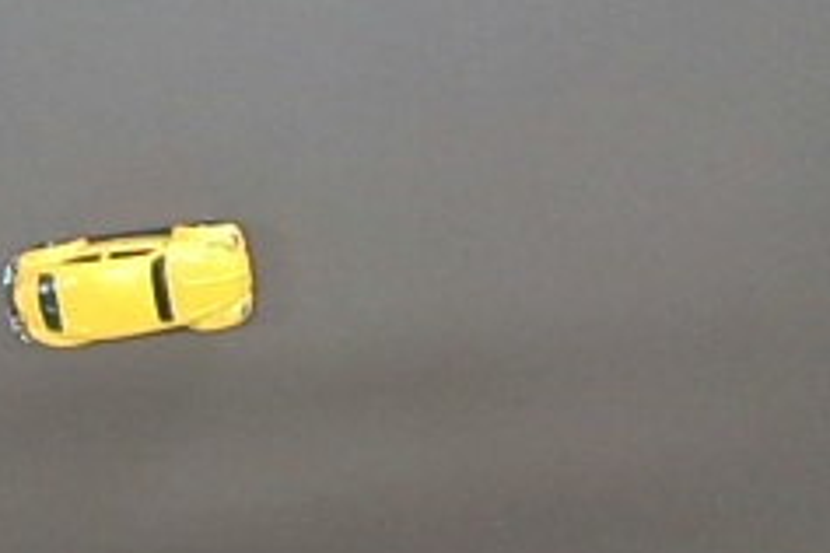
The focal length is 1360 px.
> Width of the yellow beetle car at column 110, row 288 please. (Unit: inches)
Just about 1.8 inches.
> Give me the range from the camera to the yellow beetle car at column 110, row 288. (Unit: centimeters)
The depth is 59.2 centimeters.
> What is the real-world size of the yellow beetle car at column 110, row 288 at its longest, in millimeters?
107 millimeters, roughly.
